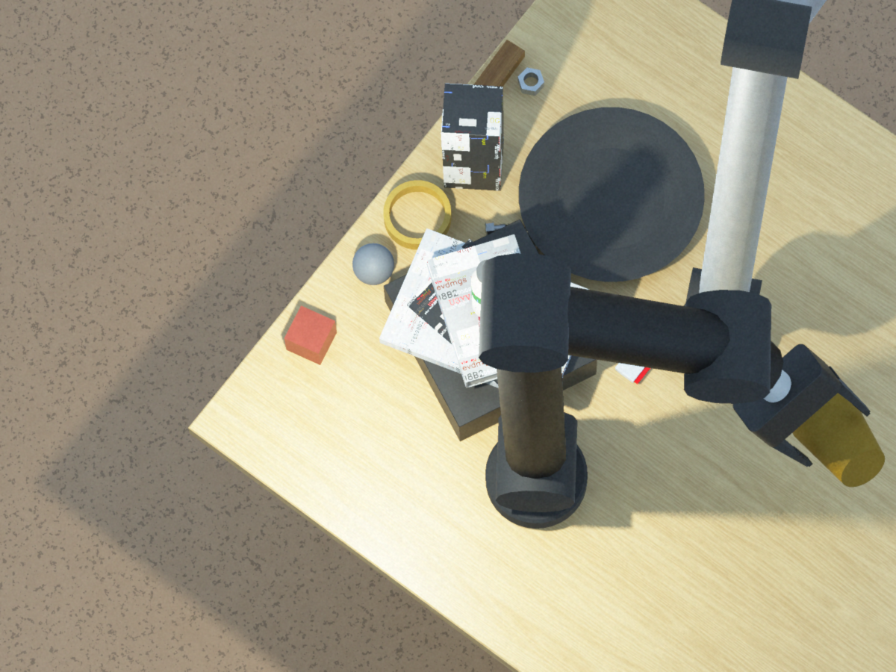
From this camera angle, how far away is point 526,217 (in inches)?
209.15

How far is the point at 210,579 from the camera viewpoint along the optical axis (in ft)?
19.71

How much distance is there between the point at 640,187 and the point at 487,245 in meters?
0.27

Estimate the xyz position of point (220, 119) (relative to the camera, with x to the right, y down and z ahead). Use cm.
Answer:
(-36.2, -34.5, 624.0)

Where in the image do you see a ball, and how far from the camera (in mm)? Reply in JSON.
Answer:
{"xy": [372, 263], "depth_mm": 5258}

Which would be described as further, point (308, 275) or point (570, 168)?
point (308, 275)

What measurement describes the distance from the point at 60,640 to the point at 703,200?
1321 millimetres

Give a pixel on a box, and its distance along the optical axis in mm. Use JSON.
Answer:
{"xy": [473, 137], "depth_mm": 5156}

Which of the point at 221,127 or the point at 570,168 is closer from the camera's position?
the point at 570,168

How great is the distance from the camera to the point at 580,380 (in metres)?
5.25

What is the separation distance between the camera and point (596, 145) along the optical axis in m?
5.36

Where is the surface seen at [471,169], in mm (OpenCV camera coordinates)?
(32, -223, 5274)

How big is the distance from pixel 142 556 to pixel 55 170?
2.136ft

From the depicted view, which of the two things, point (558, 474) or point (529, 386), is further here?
point (558, 474)

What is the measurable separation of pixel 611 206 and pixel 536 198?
103 mm

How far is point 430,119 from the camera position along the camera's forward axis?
623.3 centimetres

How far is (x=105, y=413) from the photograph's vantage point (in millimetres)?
6092

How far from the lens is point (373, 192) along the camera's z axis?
6.20 metres

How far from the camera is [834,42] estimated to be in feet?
20.54
